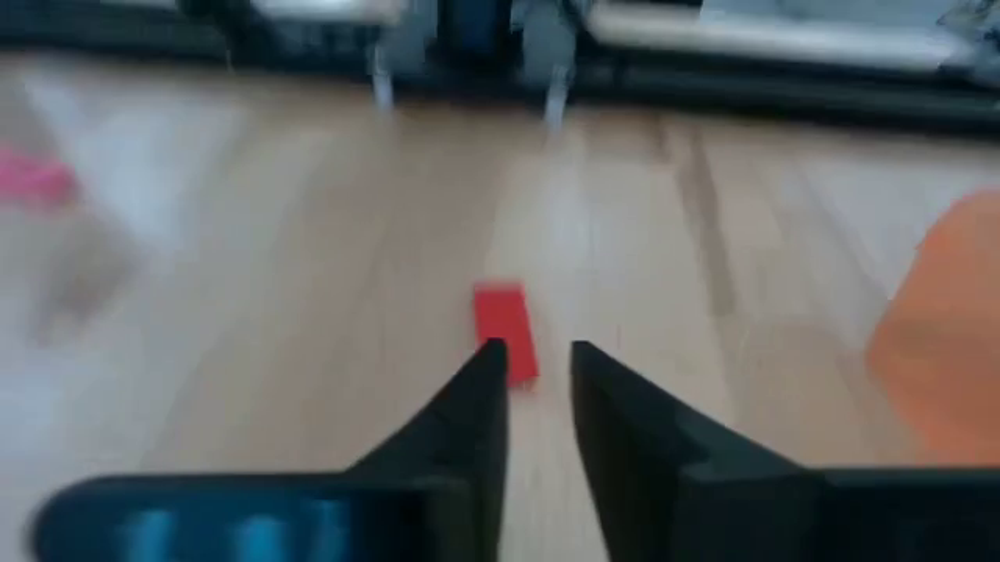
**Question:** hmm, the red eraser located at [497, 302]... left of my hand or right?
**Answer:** left

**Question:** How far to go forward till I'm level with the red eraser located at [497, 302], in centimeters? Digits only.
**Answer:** 9.1

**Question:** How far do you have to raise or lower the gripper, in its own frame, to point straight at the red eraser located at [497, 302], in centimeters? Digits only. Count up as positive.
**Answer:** -2.4

